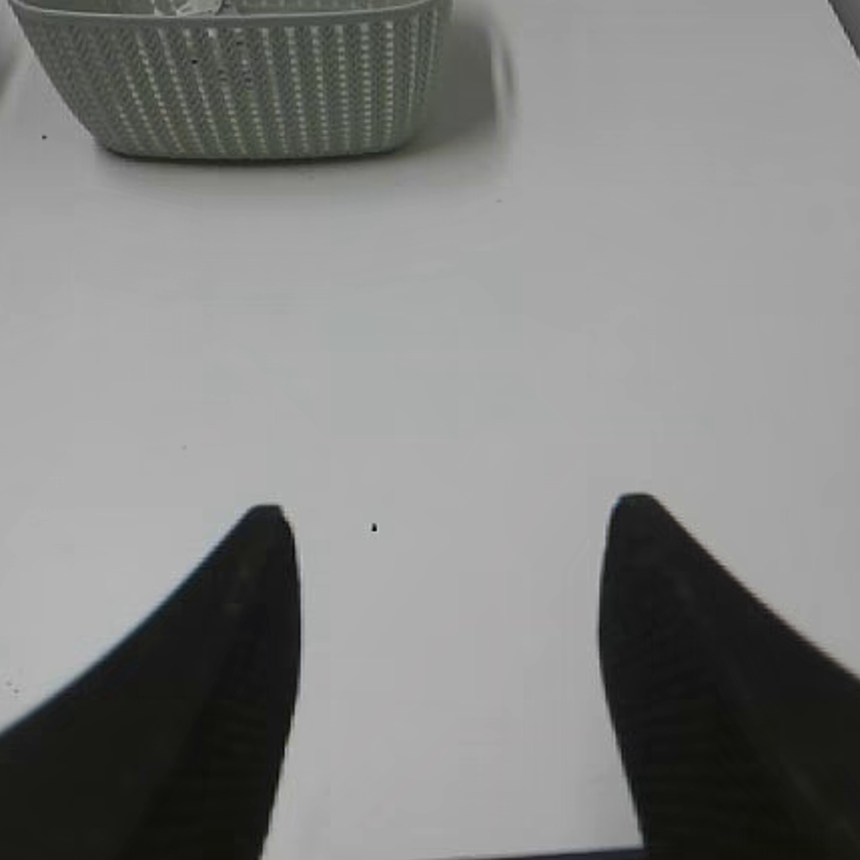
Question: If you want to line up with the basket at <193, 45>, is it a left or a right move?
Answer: left

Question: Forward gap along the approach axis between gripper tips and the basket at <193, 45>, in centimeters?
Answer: 35.5

